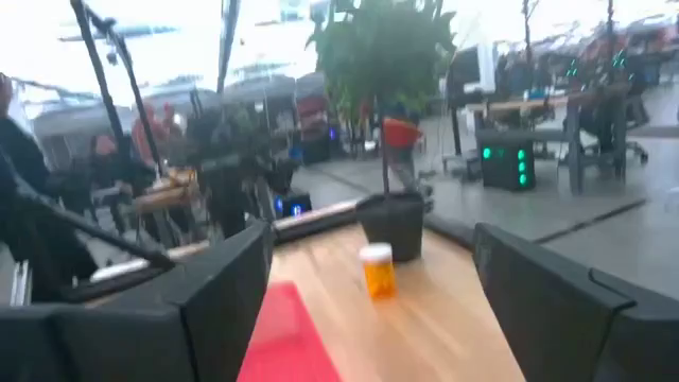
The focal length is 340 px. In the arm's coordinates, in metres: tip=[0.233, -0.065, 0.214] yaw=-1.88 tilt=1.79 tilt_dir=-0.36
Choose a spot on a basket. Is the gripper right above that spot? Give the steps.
Basket: pixel (286, 340)
Where the gripper would land: below the image
Error right in the image ≈ -0.114 m
Error up in the image ≈ 0.287 m
Image right, in the arm's axes = (cos(yaw), sin(yaw)) = (cos(-1.88), sin(-1.88)) = (-0.304, -0.953)
Image up, in the arm's axes = (-sin(yaw), cos(yaw)) = (0.953, -0.304)
Move = error right × image right + error up × image up = -0.114 × (-0.304, -0.953) + 0.287 × (0.953, -0.304) = (0.308, 0.021) m
Goal = tip + move = (0.233, -0.065) + (0.308, 0.021) = (0.541, -0.044) m
Distance to move = √(0.308² + 0.021²) = 0.309 m
Lined up (within 0.02 m)? 0.309 ≥ 0.02, so no
